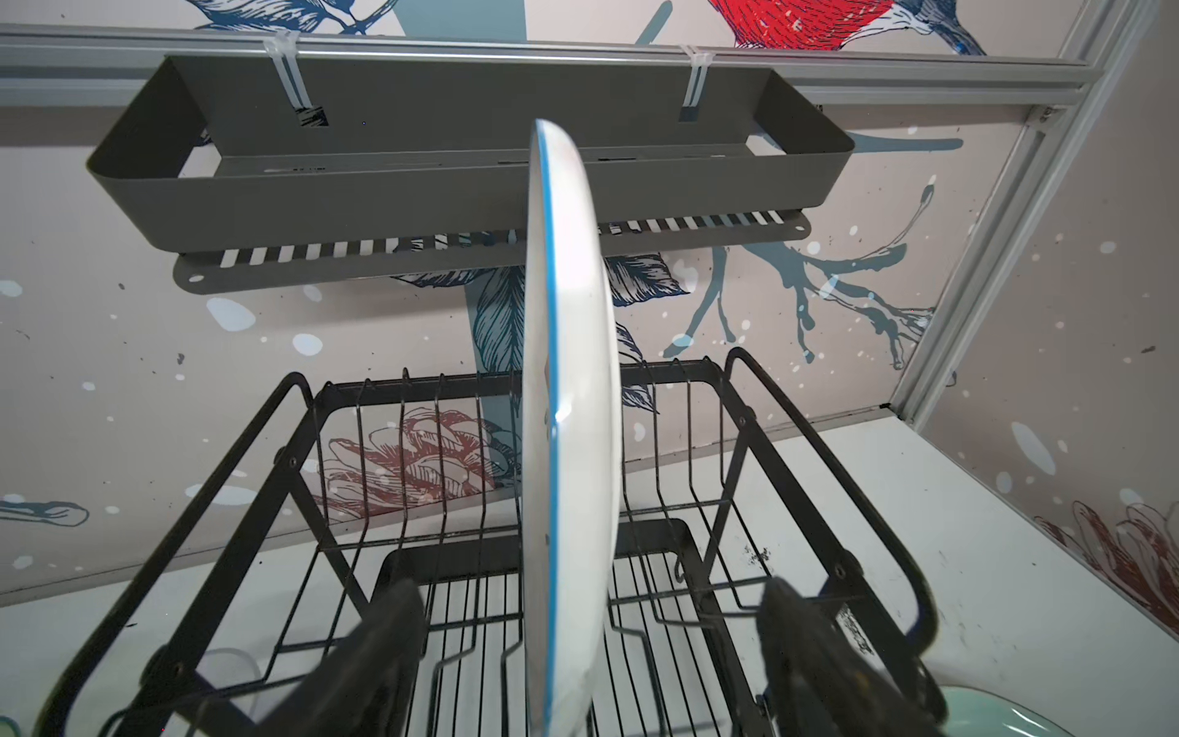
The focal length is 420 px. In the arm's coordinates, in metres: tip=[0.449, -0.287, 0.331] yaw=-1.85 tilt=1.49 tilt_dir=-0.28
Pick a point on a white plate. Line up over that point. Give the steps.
White plate: at (571, 410)
Spot straight below the gripper: (583, 599)
Gap right in the image ≈ -0.003 m
Gap up in the image ≈ 0.006 m
Image right, in the arm's axes = (cos(yaw), sin(yaw)) = (cos(-1.85), sin(-1.85)) = (-0.276, -0.961)
Image up, in the arm's axes = (-sin(yaw), cos(yaw)) = (0.961, -0.276)
Move = gap right × image right + gap up × image up = -0.003 × (-0.276, -0.961) + 0.006 × (0.961, -0.276) = (0.007, 0.001) m
New position = tip + move = (0.449, -0.287) + (0.007, 0.001) = (0.456, -0.286) m
Length of the move = √(0.007² + 0.001²) = 0.007 m
Lined up to begin with (within 0.02 m)? 0.007 < 0.02, so yes
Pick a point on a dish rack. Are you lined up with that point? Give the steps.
Dish rack: at (689, 548)
Spot straight below the gripper: (583, 599)
Gap right in the image ≈ 0.107 m
Gap up in the image ≈ 0.190 m
Image right, in the arm's axes = (cos(yaw), sin(yaw)) = (cos(-1.85), sin(-1.85)) = (-0.276, -0.961)
Image up, in the arm's axes = (-sin(yaw), cos(yaw)) = (0.961, -0.276)
Move = gap right × image right + gap up × image up = 0.107 × (-0.276, -0.961) + 0.190 × (0.961, -0.276) = (0.153, -0.155) m
New position = tip + move = (0.449, -0.287) + (0.153, -0.155) = (0.602, -0.442) m
Length of the move = √(0.153² + (-0.155)²) = 0.218 m
Lined up (within 0.02 m)? 0.218 ≥ 0.02, so no
